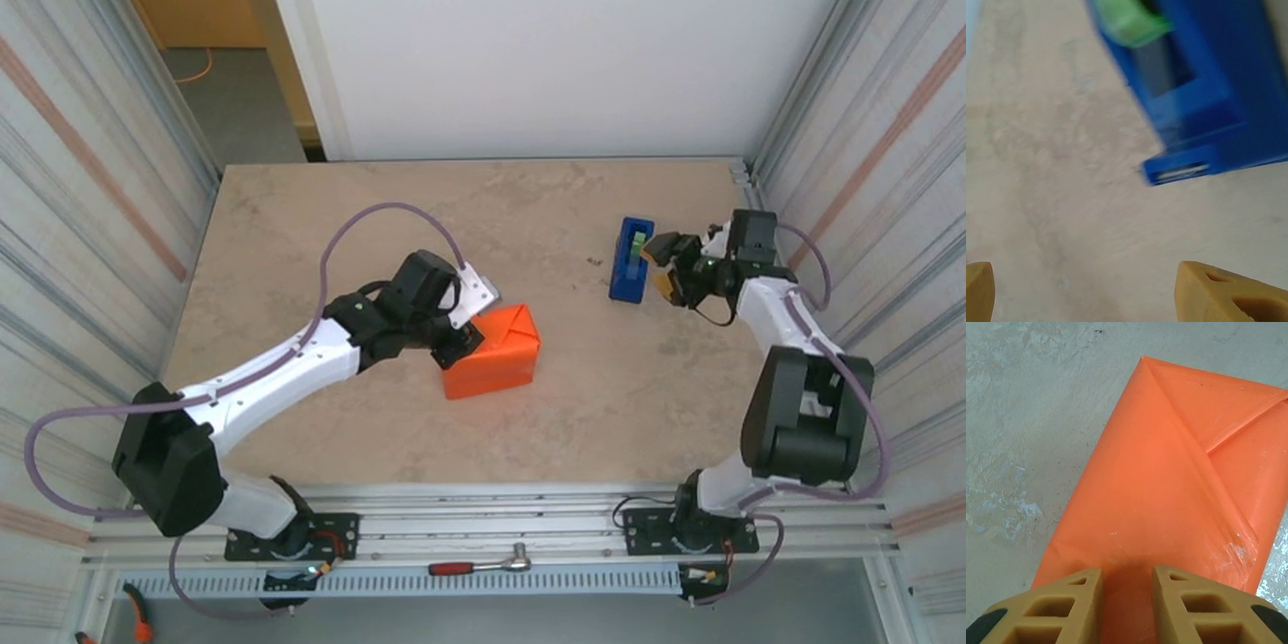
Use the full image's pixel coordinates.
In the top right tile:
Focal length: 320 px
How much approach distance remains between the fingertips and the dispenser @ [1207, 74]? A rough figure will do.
Around 0.07 meters.
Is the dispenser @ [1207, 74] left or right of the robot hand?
Right.
